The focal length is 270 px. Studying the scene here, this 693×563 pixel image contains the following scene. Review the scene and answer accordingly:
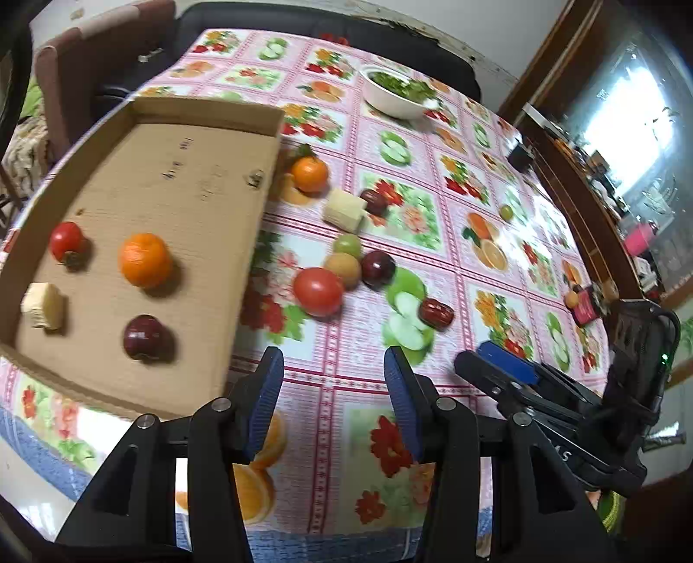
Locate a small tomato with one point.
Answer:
[66,241]

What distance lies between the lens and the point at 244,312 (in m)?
0.168

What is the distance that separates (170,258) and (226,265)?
41 millimetres

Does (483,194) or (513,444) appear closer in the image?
(513,444)

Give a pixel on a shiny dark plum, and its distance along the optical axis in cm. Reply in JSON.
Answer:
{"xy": [145, 338], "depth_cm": 11.4}

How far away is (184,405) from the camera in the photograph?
122 millimetres

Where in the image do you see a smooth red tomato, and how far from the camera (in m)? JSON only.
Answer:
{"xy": [318, 291], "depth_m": 0.165}

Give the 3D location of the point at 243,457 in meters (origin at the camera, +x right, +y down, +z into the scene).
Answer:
(-0.029, 0.051, 0.061)

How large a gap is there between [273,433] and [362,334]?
9.3 cm

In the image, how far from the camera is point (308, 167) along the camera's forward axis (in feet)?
0.724

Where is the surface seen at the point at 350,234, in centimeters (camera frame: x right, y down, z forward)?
(0.4, -3.7, 21.0)

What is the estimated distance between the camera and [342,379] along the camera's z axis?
168mm

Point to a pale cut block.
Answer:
(43,305)

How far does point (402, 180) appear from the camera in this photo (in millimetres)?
302

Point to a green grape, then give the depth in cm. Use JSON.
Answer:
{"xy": [347, 244], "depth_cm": 20.3}

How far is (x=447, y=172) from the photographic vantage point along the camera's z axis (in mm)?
353

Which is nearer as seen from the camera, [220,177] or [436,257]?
[220,177]

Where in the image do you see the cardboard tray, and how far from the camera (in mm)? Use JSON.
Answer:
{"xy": [208, 142], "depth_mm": 227}

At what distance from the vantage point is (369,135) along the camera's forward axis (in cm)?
33.1

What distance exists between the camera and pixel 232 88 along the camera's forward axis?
29.8 centimetres

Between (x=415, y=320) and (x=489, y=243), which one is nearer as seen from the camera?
(x=415, y=320)

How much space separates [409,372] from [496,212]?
13.92 inches

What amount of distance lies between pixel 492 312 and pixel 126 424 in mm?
322
